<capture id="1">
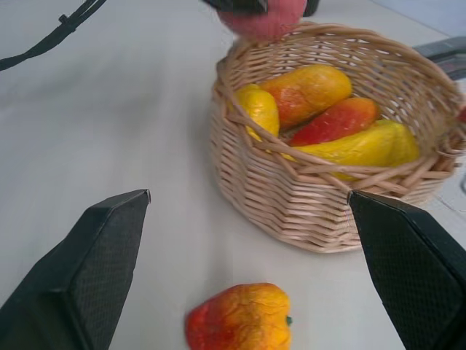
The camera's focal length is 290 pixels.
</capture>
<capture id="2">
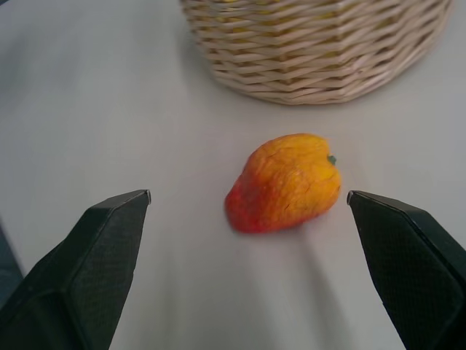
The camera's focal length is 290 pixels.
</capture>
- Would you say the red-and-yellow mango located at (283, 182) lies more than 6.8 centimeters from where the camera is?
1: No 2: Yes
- 2: Yes
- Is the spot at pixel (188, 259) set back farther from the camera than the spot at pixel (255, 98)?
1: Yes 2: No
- 2: No
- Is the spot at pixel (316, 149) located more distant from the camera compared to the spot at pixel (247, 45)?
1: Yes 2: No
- 2: No
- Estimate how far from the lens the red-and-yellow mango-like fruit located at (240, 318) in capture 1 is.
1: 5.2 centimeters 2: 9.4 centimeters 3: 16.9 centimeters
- 3: 16.9 centimeters
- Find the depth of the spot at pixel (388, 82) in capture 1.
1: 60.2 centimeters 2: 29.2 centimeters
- 2: 29.2 centimeters
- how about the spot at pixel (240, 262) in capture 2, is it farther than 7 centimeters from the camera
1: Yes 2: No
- 1: Yes
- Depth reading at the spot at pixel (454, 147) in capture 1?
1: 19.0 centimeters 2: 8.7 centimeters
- 1: 19.0 centimeters
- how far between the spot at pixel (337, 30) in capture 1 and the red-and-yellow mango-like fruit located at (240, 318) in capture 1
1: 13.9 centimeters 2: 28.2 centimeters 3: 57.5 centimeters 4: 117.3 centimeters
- 2: 28.2 centimeters
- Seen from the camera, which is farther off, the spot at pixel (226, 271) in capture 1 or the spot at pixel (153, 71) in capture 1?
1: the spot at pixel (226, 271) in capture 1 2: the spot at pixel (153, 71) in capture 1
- 2: the spot at pixel (153, 71) in capture 1
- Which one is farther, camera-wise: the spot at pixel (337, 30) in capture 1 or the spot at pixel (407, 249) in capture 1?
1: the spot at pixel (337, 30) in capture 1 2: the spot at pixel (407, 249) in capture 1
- 1: the spot at pixel (337, 30) in capture 1
